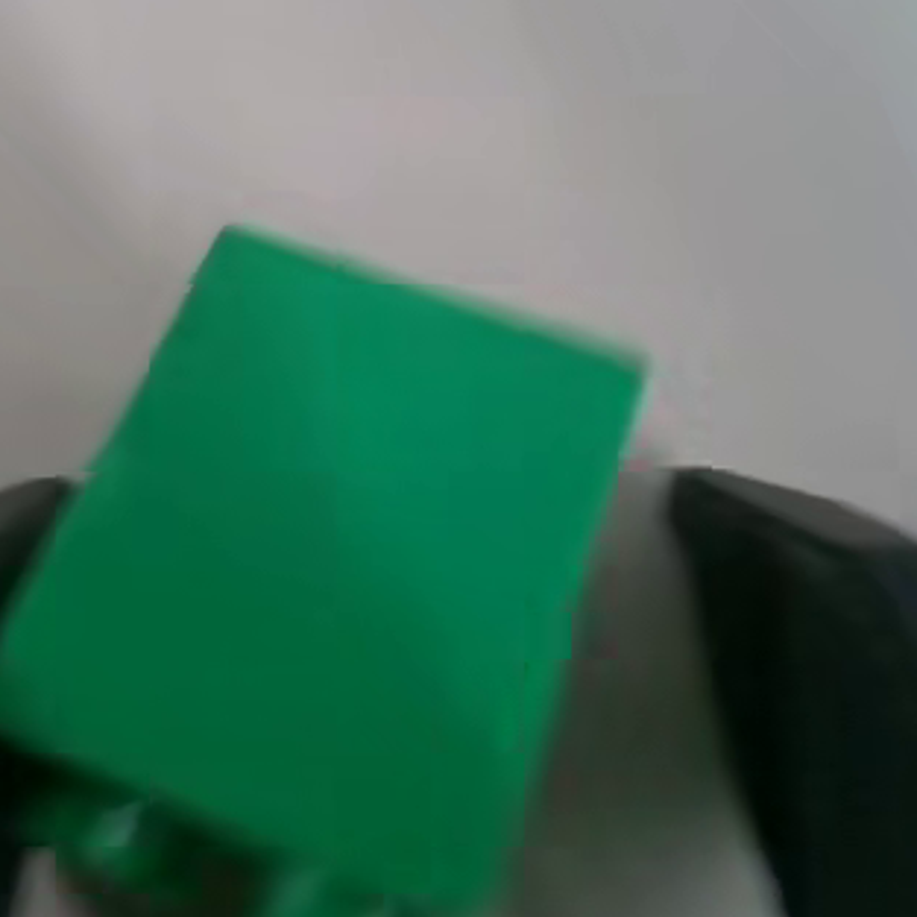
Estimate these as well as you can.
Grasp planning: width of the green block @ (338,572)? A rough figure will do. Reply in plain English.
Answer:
Maybe 4cm.
